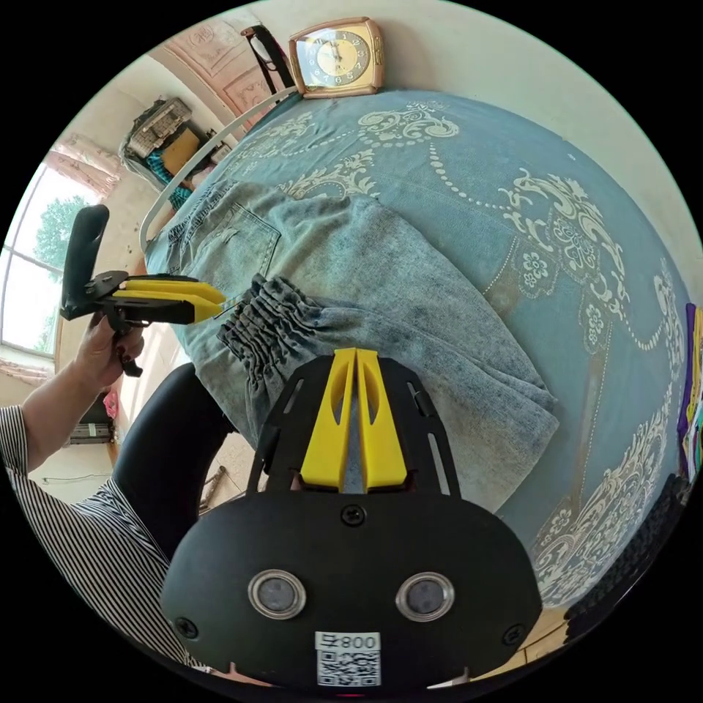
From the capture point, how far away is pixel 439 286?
173mm

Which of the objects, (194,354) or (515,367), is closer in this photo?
(515,367)

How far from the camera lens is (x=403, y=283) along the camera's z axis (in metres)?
0.187

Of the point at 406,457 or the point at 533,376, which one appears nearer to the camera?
the point at 406,457

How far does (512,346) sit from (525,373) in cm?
2.8

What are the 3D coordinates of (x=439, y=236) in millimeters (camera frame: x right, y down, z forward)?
(98, -142, 206)

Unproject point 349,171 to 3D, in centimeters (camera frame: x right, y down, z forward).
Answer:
(-0.9, -30.1, 25.4)

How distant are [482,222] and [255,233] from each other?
12.69 inches

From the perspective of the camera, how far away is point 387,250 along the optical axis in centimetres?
19.4

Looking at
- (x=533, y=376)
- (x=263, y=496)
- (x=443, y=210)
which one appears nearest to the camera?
(x=263, y=496)

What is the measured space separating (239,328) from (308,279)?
94 millimetres

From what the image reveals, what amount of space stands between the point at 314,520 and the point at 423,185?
349 millimetres

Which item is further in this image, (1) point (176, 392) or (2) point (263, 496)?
(1) point (176, 392)

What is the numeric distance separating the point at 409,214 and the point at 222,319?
0.918 feet

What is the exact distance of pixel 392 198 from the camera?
0.228m

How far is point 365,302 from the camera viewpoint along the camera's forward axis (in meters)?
0.199

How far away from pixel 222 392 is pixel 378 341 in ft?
0.611

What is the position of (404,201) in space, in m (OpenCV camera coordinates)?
(0.065, -0.206, 0.223)

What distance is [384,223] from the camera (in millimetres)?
194

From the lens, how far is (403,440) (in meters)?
0.071

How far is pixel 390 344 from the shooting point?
0.579 ft

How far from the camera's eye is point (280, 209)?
0.777ft

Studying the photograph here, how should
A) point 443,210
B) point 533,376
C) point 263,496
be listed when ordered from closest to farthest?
point 263,496 < point 533,376 < point 443,210
